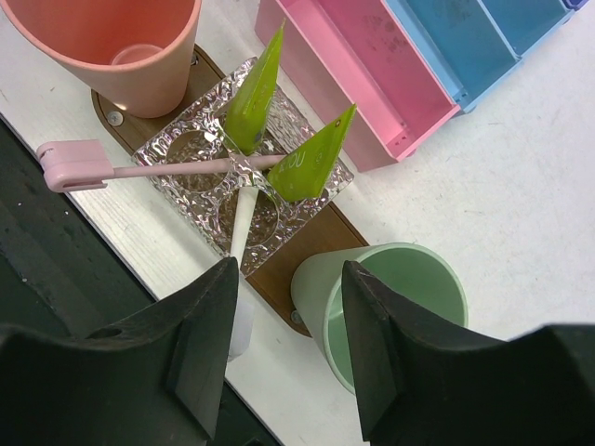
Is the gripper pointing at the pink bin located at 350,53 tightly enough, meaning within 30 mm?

no

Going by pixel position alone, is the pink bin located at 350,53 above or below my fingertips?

The pink bin located at 350,53 appears above the fingertips in the photo.

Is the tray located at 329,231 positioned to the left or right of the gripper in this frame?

The tray located at 329,231? right.

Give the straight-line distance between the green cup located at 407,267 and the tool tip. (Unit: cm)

11.2 cm from the fingertips.

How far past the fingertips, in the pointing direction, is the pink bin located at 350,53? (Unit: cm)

Approximately 26.8 cm.

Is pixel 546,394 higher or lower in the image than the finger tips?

Pixel 546,394 is lower in the image.

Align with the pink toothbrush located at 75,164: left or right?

Left, as far as I can tell.

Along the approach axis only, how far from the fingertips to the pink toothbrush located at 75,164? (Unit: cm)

Estimated 4.7 cm.

